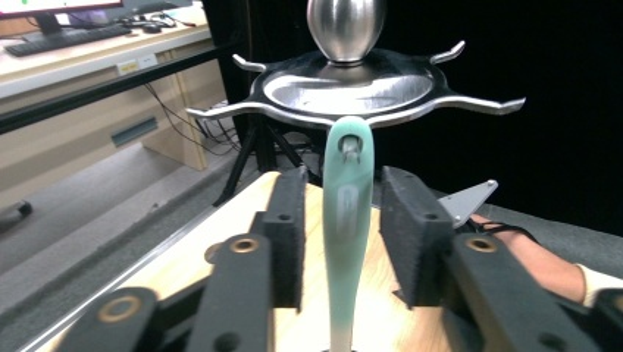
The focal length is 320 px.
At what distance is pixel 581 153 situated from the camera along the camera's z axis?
3.619 feet

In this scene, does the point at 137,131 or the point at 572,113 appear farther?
the point at 137,131

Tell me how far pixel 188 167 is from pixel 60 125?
0.697 meters

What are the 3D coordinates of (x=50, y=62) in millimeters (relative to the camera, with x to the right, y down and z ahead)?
(-931, -407, 1128)

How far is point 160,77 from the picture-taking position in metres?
1.120

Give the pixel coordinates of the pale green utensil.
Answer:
[347, 220]

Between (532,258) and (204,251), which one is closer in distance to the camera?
(532,258)

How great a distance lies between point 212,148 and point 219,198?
1.894 feet

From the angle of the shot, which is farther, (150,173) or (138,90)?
(150,173)

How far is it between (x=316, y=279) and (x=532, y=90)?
1025mm

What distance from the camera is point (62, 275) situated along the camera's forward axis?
1.257 metres

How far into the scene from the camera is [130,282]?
0.520m

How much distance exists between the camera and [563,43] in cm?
94.4

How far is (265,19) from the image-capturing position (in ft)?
4.503

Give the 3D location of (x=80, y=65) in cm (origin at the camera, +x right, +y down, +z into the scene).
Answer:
(-85.0, -40.8, 116.0)

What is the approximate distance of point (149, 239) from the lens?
1400 millimetres

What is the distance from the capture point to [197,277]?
1.716ft

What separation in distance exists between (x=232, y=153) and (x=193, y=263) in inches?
56.74
